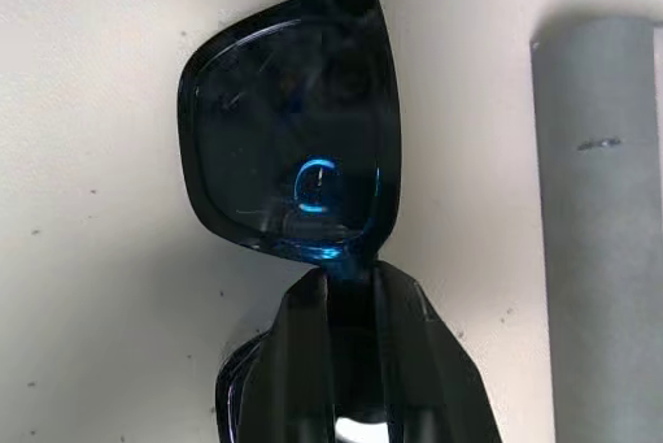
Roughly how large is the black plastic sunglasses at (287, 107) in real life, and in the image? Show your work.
Actual span ≈ 6.2 cm
Endpoints: (277, 4), (303, 261)
Apparent span = √((303 - 277)² + (261 - 4)²) = 258 px
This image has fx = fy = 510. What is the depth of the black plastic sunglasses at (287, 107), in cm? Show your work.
Depth = focal length × actual span / apparent span = 510 × 6.2 / 258 = 12.3 cm
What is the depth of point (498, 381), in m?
0.167
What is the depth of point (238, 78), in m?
0.123
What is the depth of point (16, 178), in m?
0.127
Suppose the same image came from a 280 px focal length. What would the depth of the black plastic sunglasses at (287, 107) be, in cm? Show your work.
Depth = focal length × actual span / apparent span = 280 × 6.2 / 258 = 6.7 cm
